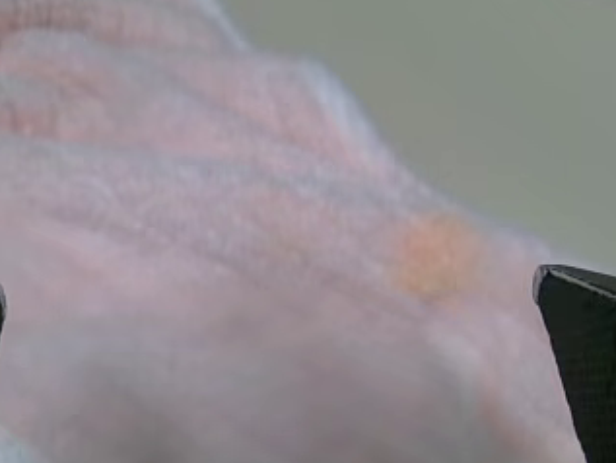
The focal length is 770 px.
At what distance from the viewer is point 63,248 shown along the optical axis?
0.657 ft

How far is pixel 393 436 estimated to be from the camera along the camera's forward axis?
194 millimetres

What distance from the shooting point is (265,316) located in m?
0.206

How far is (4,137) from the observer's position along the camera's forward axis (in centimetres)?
21.8

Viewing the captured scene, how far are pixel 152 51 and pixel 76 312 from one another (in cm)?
11.3

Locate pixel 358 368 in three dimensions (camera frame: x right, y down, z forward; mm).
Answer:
(13, 36, 204)

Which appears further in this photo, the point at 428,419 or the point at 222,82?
the point at 222,82

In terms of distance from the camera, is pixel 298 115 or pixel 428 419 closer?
pixel 428 419

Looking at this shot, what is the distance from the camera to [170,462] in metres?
0.169

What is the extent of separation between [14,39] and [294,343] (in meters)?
0.140

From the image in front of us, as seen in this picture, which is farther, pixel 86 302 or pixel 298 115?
pixel 298 115

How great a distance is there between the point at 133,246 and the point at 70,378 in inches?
1.81

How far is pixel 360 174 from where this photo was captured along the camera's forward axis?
252mm

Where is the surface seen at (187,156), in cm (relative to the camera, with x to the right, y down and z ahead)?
(-3.7, -2.3, 23.2)

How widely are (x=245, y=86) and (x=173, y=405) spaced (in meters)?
0.117

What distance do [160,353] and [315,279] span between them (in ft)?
0.175

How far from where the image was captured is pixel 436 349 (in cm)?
21.9

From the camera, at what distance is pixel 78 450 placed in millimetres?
164

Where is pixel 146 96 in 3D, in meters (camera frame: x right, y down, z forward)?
(-0.051, -0.043, 0.241)

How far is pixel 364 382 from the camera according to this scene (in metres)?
0.202

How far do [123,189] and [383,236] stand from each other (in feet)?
0.259
